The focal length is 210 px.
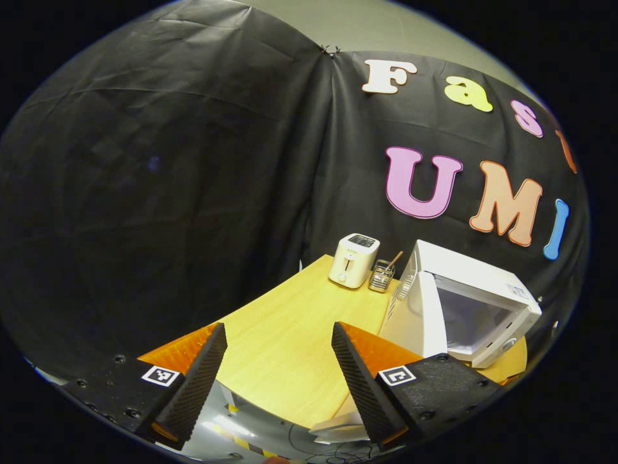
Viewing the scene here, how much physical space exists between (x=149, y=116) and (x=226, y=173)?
0.31 m

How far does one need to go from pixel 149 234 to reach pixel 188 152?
0.866 feet

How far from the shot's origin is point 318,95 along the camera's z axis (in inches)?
32.96

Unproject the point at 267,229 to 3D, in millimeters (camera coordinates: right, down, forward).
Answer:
(-174, -14, 852)

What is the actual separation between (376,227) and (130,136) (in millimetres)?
969

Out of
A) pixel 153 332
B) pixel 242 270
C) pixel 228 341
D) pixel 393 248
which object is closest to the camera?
pixel 228 341

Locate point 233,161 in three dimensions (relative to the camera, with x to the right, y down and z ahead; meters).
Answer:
(-0.227, -0.250, 0.569)

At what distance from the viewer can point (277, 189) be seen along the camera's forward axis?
830 mm

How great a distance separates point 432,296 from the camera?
0.28 metres

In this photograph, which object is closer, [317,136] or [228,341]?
[228,341]

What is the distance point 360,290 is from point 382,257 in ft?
0.94

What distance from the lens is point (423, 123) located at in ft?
2.25

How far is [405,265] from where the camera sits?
2.777 ft

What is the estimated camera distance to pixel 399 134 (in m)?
0.77

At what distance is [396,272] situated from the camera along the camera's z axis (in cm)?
86.9

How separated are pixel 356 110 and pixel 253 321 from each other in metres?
1.09

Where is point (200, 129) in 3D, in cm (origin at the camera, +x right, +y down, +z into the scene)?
(-28.3, -32.0, 43.6)

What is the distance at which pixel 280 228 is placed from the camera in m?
0.93

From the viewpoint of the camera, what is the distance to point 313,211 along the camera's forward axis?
1018 millimetres

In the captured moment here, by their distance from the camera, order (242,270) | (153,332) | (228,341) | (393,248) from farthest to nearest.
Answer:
(393,248)
(242,270)
(153,332)
(228,341)

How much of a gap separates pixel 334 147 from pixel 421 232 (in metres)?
0.60

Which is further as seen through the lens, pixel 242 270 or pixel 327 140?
pixel 327 140

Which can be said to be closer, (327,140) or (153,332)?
(153,332)
